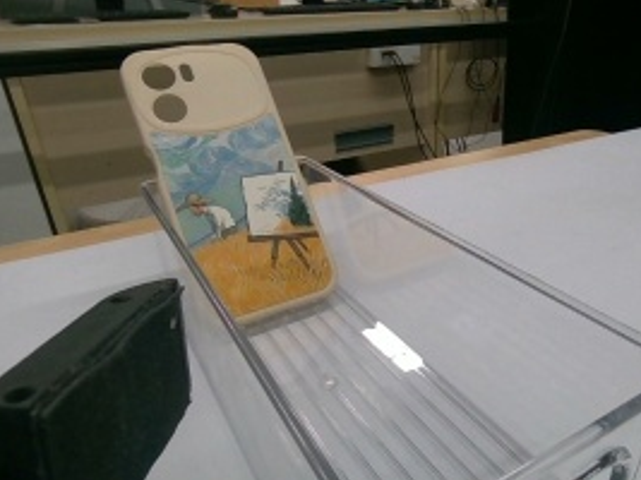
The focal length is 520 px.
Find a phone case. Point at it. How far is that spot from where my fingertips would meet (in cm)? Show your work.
Where the fingertips would meet: pixel (417, 300), depth ≈ 11.4 cm
Phone case: pixel (198, 90), depth ≈ 30.1 cm
Forward = object depth - fingertip depth = 30.1 - 11.4 = 18.7 cm
Right of the fingertips ≈ -11.1 cm
Down from the fingertips ≈ -11.0 cm
Straight-line distance = √(forward² + right² + down²) = √(18.7² + (-11.1)² + (-11.0)²) = 24.4 cm
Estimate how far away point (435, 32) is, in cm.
128.1
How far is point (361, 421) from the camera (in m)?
0.220
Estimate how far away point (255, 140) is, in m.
0.305
